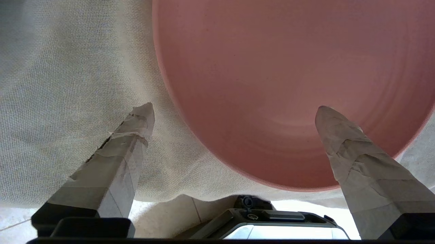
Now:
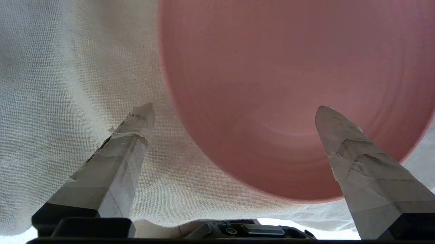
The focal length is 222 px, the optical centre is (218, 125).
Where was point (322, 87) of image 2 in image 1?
[354, 65]
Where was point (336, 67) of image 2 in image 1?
[368, 44]
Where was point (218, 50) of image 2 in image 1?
[254, 30]
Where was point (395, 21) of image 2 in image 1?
out of view
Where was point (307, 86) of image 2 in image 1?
[339, 63]
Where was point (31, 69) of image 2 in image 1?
[87, 54]
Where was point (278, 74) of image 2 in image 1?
[312, 52]
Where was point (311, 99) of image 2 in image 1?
[344, 77]
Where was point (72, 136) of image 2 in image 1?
[123, 115]
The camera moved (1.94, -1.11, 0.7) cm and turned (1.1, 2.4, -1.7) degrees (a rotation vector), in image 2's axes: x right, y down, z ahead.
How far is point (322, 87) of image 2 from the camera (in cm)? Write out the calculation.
In image 1: (354, 65)
Lens distortion: small
Without the rotation = (354, 65) rotated by (-1.1, -2.4, 1.7) degrees = (343, 75)
Shift in x = 343 - 322 = 21 px
Pixels from centre = 343 - 218 = 125 px
Depth = (focal length * move right - pixels from centre * move ahead) / shift = (222 * 1.94 - 125 * 0.7) / 21 = (430.68 - 87.5) / 21 = 343.18 / 21 = 16.3 cm
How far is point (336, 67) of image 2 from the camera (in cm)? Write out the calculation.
In image 1: (368, 44)
Lens distortion: small
Without the rotation = (368, 44) rotated by (-1.1, -2.4, 1.7) degrees = (356, 55)
Shift in x = 356 - 336 = 20 px
Pixels from centre = 356 - 218 = 138 px
Depth = (focal length * move right - pixels from centre * move ahead) / shift = (222 * 1.94 - 138 * 0.7) / 20 = (430.68 - 96.6) / 20 = 334.08 / 20 = 16.7 cm
